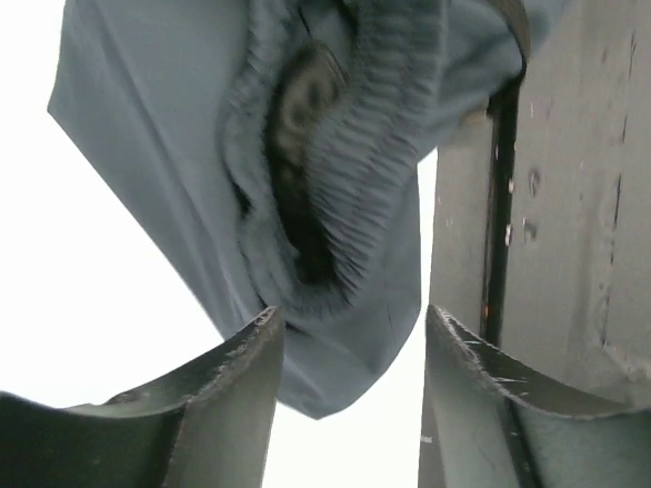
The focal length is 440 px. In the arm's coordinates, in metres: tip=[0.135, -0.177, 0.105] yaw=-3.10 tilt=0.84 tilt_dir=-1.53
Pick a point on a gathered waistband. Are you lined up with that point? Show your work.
Gathered waistband: at (332, 165)
Spot straight below the gripper: (355, 290)
Gap right in the picture ≈ -0.008 m
Gap up in the picture ≈ 0.056 m
Picture right, in the arm's axes = (cos(yaw), sin(yaw)) = (cos(-3.10), sin(-3.10)) = (-0.999, -0.042)
Picture up, in the arm's axes = (-sin(yaw), cos(yaw)) = (0.042, -0.999)
Move = gap right × picture right + gap up × picture up = -0.008 × (-0.999, -0.042) + 0.056 × (0.042, -0.999) = (0.010, -0.056) m
New position = tip + move = (0.135, -0.177) + (0.010, -0.056) = (0.145, -0.233) m
Distance to move = √(0.010² + (-0.056)²) = 0.057 m
Lined up (within 0.02 m)? 0.057 ≥ 0.02, so no
